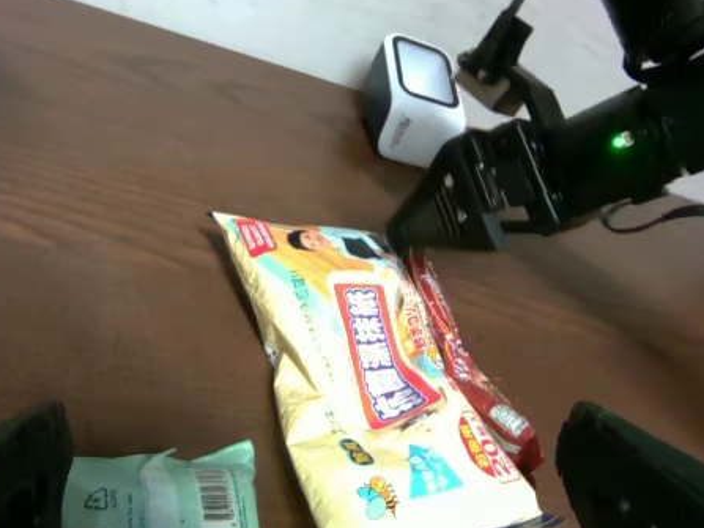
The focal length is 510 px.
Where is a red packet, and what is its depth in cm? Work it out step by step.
Position in the image: (514, 431)
Edge pixels: (409, 272), (533, 469)
Size in pixels = √((533 − 409)² + (469 − 272)²) = 233 px
Real size ≈ 13.2 cm
Distance from the camera = focal length × real size / size in pixels = 510 × 13.2 / 233 = 28.9 cm
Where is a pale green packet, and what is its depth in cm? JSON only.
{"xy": [148, 492], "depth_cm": 19.2}
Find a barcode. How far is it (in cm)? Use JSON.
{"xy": [216, 486], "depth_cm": 20.5}
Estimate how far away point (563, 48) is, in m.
0.606
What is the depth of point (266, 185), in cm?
40.5
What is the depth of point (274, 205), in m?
0.389
